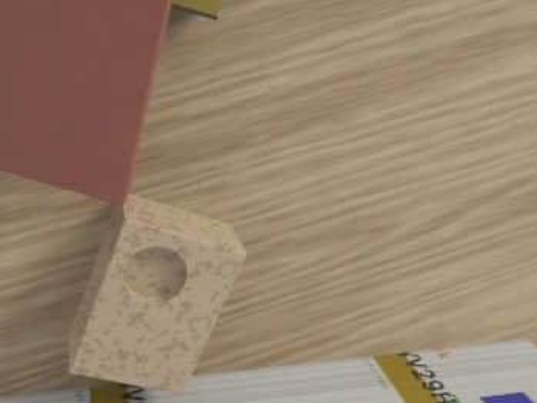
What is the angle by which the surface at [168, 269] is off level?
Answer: 0 deg.
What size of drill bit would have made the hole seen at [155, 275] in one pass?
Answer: 22 mm.
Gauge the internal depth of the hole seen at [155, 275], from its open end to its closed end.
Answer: 5 mm.
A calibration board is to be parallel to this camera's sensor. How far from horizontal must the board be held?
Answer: 27 deg.
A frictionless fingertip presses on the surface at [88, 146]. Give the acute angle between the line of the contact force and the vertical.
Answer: 17 deg.
